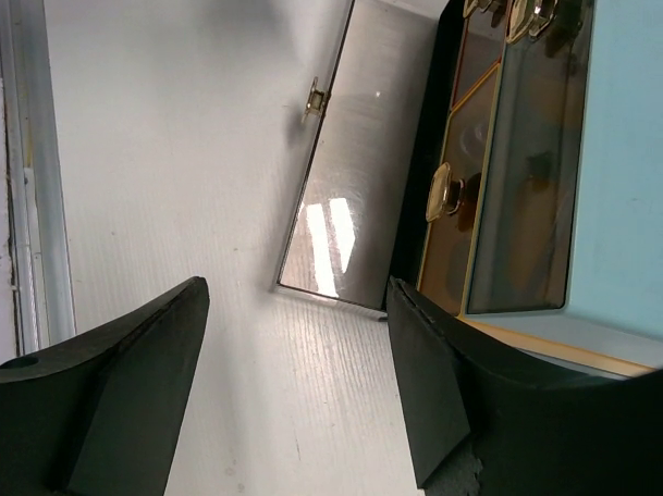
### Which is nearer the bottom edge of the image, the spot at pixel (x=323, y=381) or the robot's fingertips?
The spot at pixel (x=323, y=381) is closer to the bottom edge than the robot's fingertips.

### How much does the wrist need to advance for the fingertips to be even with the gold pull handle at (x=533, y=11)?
5.6 in more.

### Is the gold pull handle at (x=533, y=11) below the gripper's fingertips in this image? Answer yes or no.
No.

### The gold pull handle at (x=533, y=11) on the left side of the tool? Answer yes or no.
No.

